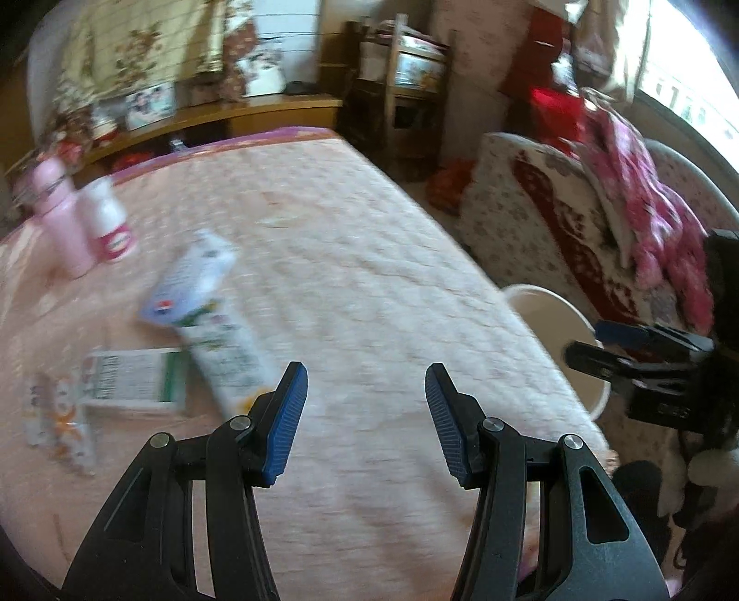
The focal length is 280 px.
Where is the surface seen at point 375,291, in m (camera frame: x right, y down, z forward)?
(0.009, -0.011, 0.280)

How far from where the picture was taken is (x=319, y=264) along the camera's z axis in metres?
0.296

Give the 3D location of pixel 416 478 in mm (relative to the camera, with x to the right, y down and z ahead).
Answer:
(36, 123, 170)

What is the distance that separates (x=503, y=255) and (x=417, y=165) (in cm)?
77.8

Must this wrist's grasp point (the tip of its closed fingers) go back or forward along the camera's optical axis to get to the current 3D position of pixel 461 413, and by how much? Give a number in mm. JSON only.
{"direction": "back", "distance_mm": 47}

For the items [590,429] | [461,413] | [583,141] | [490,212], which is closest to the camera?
[461,413]

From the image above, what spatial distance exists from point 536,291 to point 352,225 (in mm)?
349

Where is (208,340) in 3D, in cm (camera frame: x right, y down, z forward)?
(-11.0, 2.7, 17.7)

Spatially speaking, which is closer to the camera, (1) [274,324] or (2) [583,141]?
(1) [274,324]

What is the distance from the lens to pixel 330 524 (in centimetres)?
14.3

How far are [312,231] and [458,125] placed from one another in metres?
1.430

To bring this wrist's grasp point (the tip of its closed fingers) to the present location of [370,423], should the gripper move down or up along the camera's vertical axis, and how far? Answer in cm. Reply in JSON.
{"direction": "down", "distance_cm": 5.4}

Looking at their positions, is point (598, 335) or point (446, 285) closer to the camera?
point (598, 335)

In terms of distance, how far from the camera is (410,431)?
19.4cm

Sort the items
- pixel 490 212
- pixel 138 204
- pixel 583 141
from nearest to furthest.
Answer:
pixel 138 204 → pixel 583 141 → pixel 490 212

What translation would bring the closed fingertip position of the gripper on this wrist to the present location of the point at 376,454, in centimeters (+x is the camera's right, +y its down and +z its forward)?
(0.8, 7.2, 5.0)

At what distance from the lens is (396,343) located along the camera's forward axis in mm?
245

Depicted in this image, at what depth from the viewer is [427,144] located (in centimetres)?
131.0

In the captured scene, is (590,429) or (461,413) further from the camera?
(590,429)

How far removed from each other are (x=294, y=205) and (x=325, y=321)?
199 mm

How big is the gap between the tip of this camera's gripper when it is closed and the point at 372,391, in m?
0.089

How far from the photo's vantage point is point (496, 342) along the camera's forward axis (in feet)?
0.848

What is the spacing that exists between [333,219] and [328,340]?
0.592ft

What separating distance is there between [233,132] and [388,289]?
1.239m

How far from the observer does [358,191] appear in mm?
412

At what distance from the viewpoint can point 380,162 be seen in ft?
4.310

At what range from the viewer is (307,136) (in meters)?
0.565
